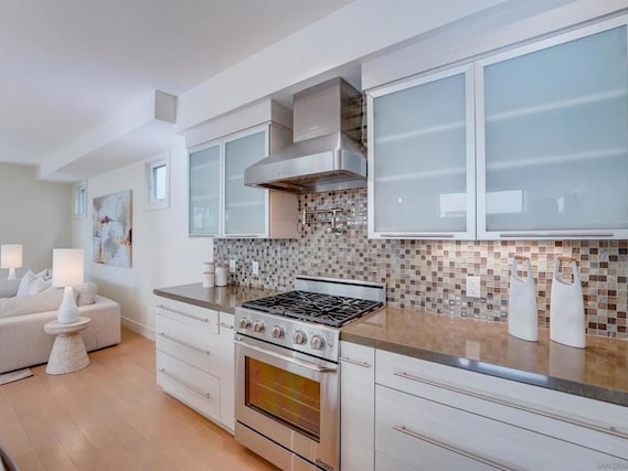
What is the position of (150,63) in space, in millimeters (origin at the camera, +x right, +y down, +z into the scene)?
(-1257, -1320, 2310)

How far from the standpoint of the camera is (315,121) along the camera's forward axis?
6.84 feet

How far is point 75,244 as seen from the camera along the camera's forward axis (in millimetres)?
6027

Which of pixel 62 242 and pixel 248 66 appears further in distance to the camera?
pixel 62 242

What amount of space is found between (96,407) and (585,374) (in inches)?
124

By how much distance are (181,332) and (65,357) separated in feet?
5.64

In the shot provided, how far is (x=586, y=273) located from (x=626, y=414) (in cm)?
72

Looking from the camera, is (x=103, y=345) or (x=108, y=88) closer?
(x=108, y=88)

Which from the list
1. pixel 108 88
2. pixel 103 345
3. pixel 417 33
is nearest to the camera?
pixel 417 33

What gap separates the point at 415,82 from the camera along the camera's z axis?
1.69m

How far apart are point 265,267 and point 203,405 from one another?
115 centimetres

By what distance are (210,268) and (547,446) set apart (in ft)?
8.01

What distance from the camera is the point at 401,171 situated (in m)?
1.76

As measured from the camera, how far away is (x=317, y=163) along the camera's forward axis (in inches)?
70.2

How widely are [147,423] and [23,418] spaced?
0.98 meters

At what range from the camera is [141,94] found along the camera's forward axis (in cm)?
280

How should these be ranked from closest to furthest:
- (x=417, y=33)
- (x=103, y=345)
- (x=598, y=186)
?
(x=598, y=186)
(x=417, y=33)
(x=103, y=345)

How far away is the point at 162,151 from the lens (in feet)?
12.3

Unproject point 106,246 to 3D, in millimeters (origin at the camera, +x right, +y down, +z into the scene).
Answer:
(-3404, 179, 4896)

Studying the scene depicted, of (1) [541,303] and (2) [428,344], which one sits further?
(1) [541,303]

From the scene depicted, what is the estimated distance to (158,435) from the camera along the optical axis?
212 centimetres

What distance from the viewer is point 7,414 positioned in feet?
7.57

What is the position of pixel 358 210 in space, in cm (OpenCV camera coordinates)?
(30, -18, 220)
